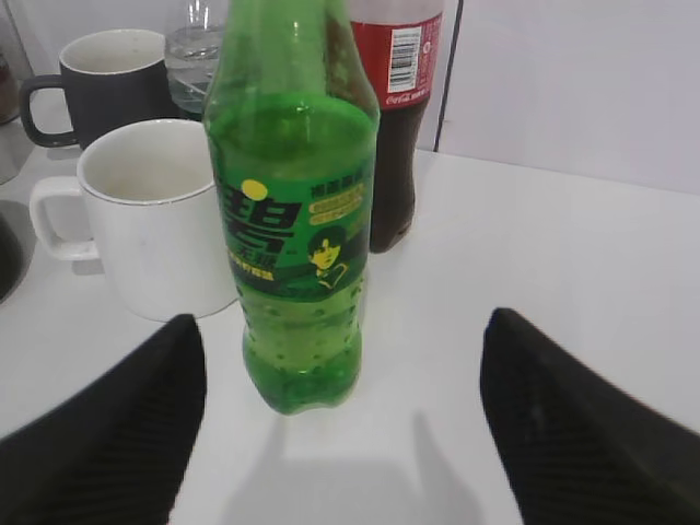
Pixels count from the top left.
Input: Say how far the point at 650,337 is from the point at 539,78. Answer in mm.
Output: Approximately 191 millimeters.
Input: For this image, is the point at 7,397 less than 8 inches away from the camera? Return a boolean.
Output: false
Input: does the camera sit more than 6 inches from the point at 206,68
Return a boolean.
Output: true
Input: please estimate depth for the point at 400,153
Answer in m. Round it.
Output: 0.31 meters from the camera.
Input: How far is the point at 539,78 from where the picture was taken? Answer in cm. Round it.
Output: About 38 centimeters from the camera.
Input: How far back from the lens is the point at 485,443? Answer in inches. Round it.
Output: The depth is 10 inches.
